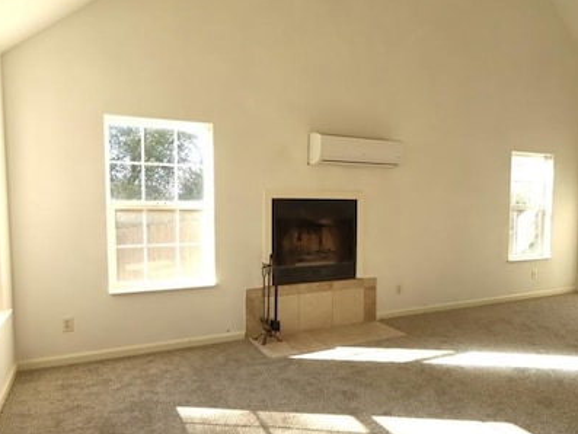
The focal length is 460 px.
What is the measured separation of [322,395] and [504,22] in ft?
16.4

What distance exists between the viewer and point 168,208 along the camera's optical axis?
13.7 ft

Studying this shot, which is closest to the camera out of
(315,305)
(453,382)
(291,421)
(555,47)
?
(291,421)

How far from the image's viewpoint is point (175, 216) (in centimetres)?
420

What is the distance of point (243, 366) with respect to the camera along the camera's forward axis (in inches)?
145

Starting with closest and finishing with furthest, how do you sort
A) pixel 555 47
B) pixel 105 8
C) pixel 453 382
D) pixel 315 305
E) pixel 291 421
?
pixel 291 421 < pixel 453 382 < pixel 105 8 < pixel 315 305 < pixel 555 47

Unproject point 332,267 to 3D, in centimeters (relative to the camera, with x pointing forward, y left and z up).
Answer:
(479, -46, -53)

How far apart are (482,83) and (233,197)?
3.39 m

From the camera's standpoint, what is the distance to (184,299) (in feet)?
13.7

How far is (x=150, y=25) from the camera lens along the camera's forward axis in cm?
398

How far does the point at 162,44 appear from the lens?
4023 millimetres

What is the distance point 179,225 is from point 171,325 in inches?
34.8

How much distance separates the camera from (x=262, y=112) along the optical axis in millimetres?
4394

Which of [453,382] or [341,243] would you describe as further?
[341,243]

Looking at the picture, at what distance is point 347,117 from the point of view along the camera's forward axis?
478cm

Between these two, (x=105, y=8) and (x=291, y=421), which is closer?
(x=291, y=421)

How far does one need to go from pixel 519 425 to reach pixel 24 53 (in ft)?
13.9

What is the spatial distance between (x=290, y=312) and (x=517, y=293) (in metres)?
3.29

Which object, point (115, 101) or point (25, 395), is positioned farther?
point (115, 101)

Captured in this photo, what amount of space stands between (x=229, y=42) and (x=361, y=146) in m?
1.56

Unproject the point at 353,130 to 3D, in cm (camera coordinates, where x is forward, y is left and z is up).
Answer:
(481, -68, 90)

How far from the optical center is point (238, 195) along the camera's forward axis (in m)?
4.33

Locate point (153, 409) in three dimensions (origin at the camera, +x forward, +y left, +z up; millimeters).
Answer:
(2959, 842, -1215)
